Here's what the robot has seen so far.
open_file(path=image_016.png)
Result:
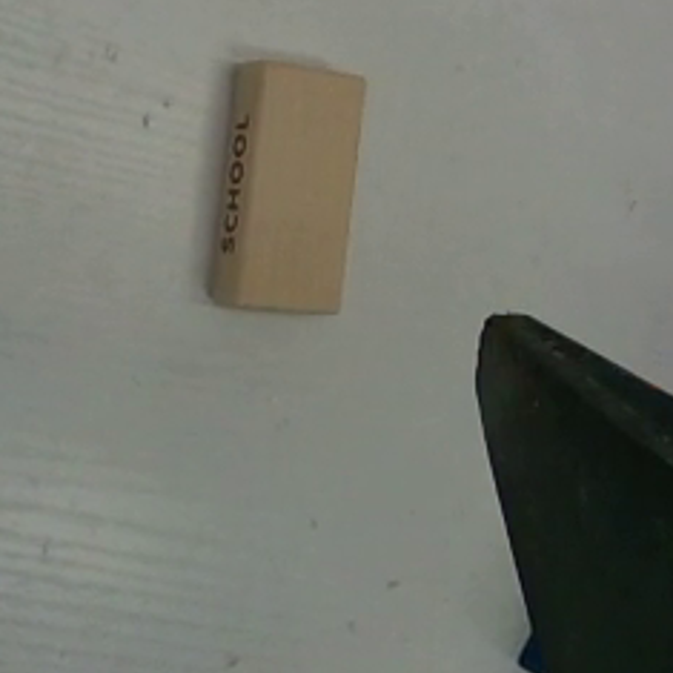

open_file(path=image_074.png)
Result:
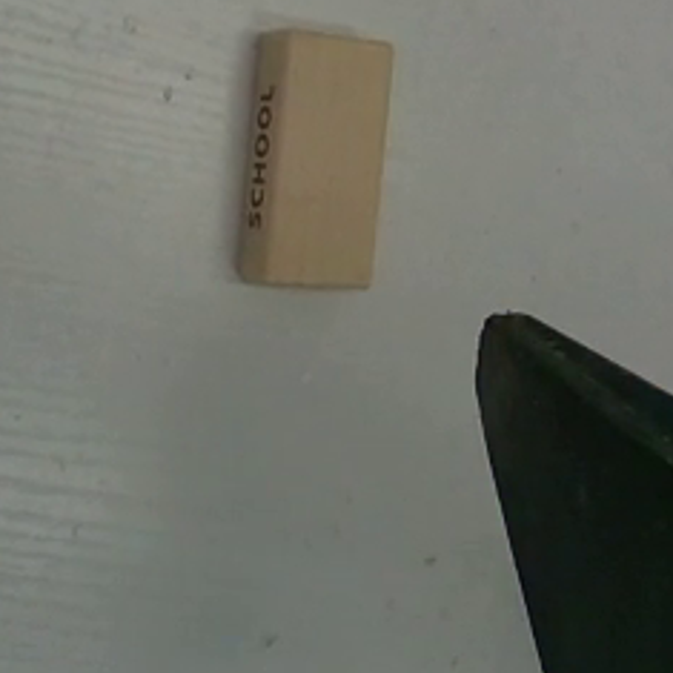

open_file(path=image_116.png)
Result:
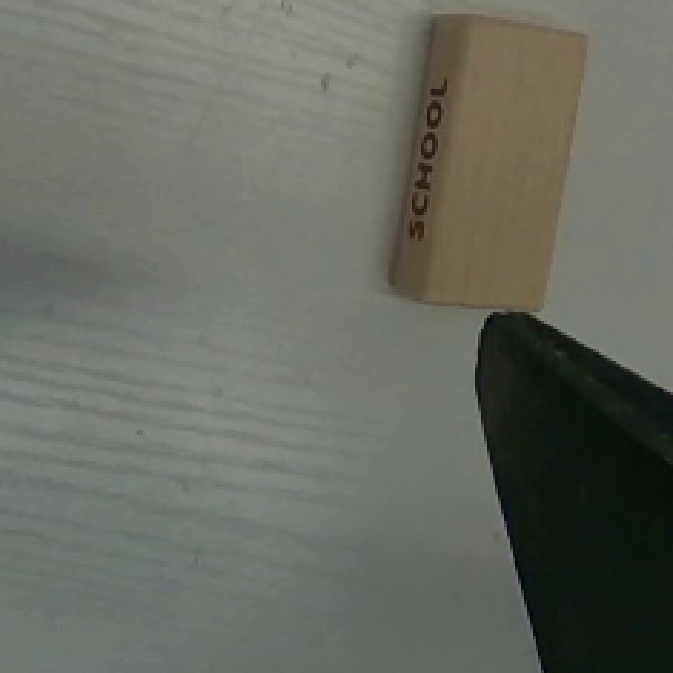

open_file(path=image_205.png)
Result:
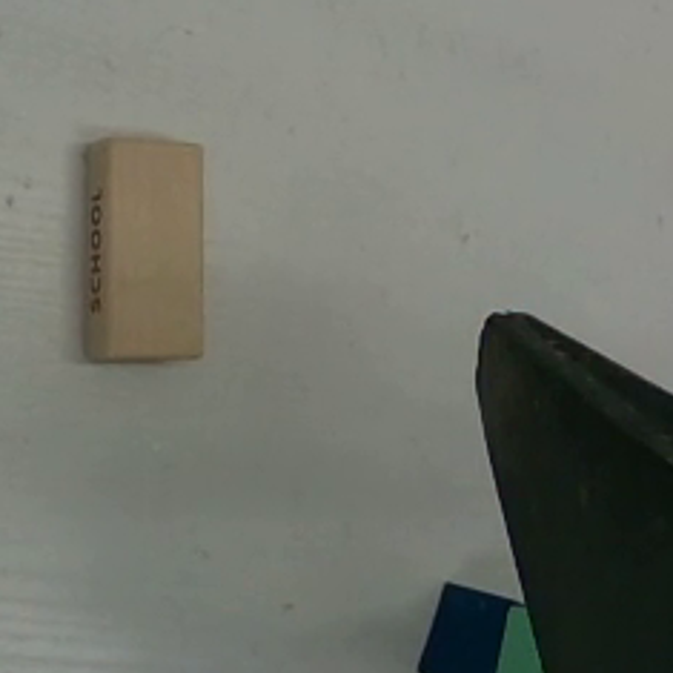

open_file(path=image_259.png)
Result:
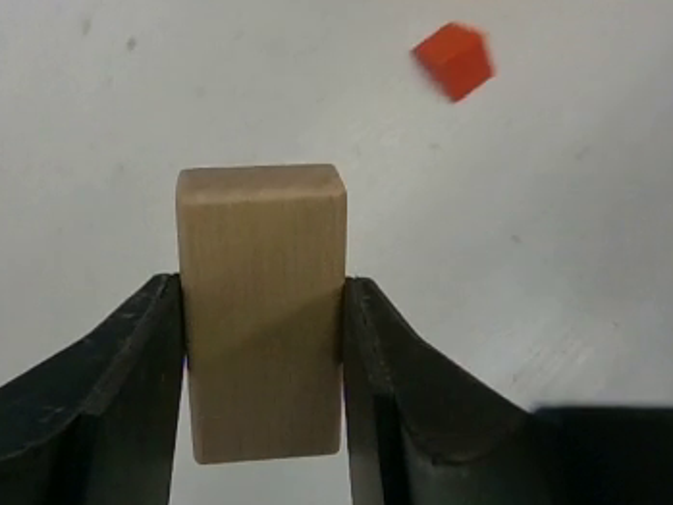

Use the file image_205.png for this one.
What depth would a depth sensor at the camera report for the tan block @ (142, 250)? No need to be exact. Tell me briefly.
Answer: Roughly 12in from the viewpoint.
